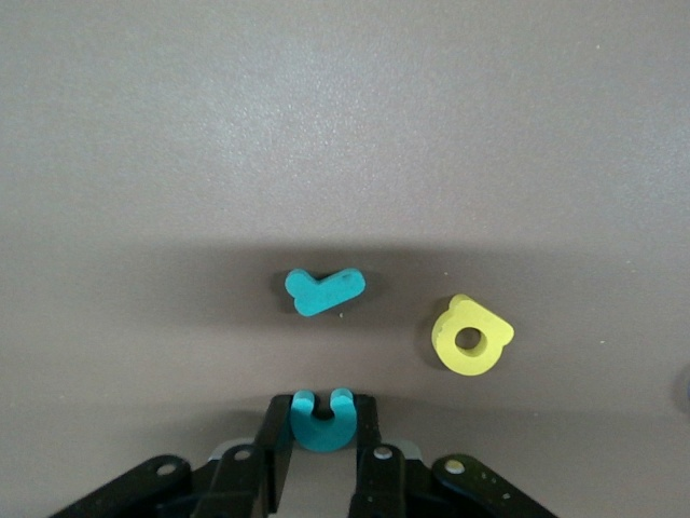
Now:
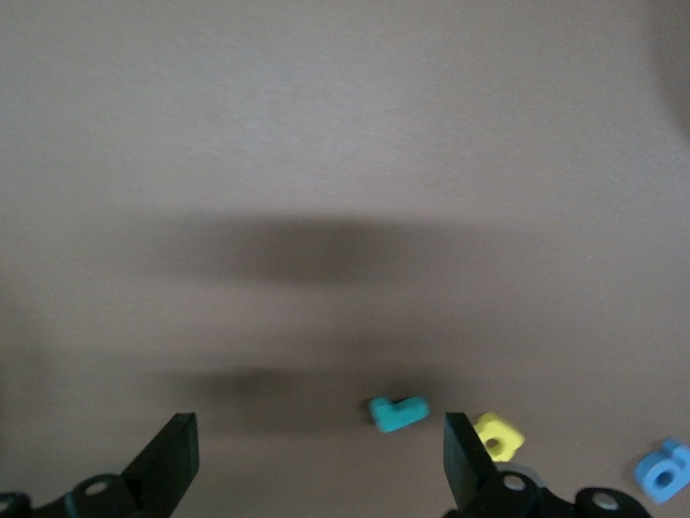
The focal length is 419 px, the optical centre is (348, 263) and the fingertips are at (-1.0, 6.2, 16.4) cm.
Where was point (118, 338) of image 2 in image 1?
out of view
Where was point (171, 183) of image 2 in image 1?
out of view
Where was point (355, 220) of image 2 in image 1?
out of view
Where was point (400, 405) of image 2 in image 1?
[326, 279]
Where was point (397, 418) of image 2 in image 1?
[319, 293]
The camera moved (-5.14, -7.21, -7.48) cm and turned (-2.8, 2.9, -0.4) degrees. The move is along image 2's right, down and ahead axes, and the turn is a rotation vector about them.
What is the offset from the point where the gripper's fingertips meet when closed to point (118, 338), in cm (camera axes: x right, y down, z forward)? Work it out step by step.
Same point in image 1: out of view, so can't triangulate
Depth by eye ≈ 20.0 cm
Right of the camera = (x - centre x) × depth / focal length = (118 - 348) × 20.0 / 419 = -11.0 cm
Down from the camera = (y - centre y) × depth / focal length = (338 - 263) × 20.0 / 419 = 3.6 cm
Offset = (right, down, depth) - fingertips = (-11.0, 3.6, 20.0) - (-1.0, 6.2, 16.4) = (-10.0, -2.6, 3.6) cm
If I closed now, would that point be between the fingertips? no
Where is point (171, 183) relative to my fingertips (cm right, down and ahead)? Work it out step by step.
Same point in image 1: out of view, so can't triangulate
Depth by eye ≈ 18.9 cm
Right of the camera = (x - centre x) × depth / focal length = (171 - 348) × 18.9 / 419 = -8.0 cm
Down from the camera = (y - centre y) × depth / focal length = (183 - 263) × 18.9 / 419 = -3.6 cm
Offset = (right, down, depth) - fingertips = (-8.0, -3.6, 18.9) - (-1.0, 6.2, 16.4) = (-7.0, -9.8, 2.5) cm
If I closed now, would that point be between the fingertips? no
